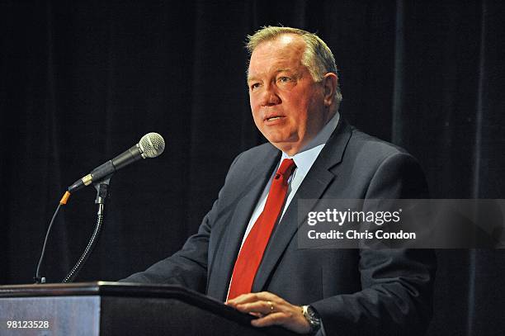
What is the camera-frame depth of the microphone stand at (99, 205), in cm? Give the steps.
Edges: (107, 176), (73, 280)
Physical span parallel to the image plane ≈ 31.3 cm
Span in the image = √((107 − 73)² + (280 − 176)²) = 109 px
Focal length ≈ 1540 px
Distance = focal length × physical span / span in the image = 1540 × 31.3 / 109 = 442.2 cm
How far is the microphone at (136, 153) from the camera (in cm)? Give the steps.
Edges: (67, 189), (164, 140)
Physical span parallel to the image plane ≈ 31.7 cm
Span in the image = √((164 − 67)² + (189 − 140)²) = 109 px
Distance = focal length × physical span / span in the image = 1540 × 31.7 / 109 = 447.9 cm
